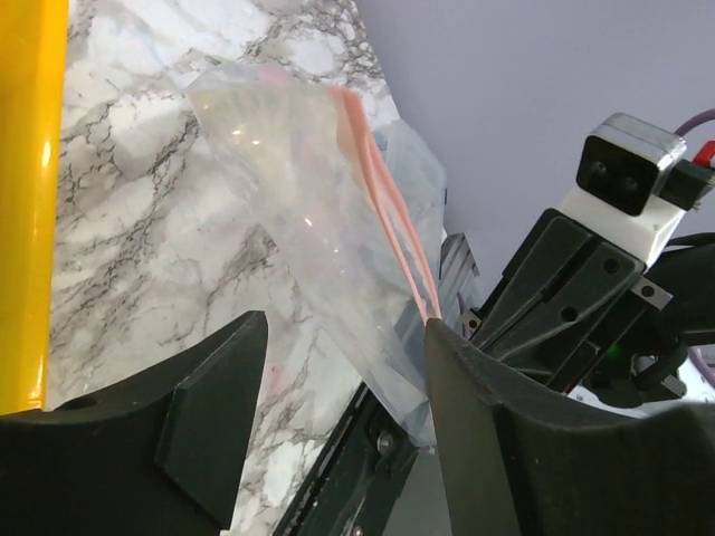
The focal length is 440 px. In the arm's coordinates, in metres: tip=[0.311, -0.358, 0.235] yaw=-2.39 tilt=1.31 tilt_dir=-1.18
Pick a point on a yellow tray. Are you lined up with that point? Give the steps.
Yellow tray: pixel (34, 25)
Where the gripper would land if lowered vertically: (80, 354)
Gap right in the picture ~ -0.070 m
Gap up in the picture ~ 0.161 m
Picture right, in the arm's axes = (cos(yaw), sin(yaw)) = (cos(-2.39), sin(-2.39)) = (-0.731, -0.683)
Picture up, in the arm's axes = (-sin(yaw), cos(yaw)) = (0.683, -0.731)
Move = gap right * picture right + gap up * picture up = -0.070 * (-0.731, -0.683) + 0.161 * (0.683, -0.731) = (0.161, -0.070) m
New position = tip + move = (0.311, -0.358) + (0.161, -0.070) = (0.472, -0.428) m
Distance to move = sqrt(0.161**2 + (-0.070)**2) = 0.176 m
Lined up (within 0.02 m)? 0.176 >= 0.02, so no
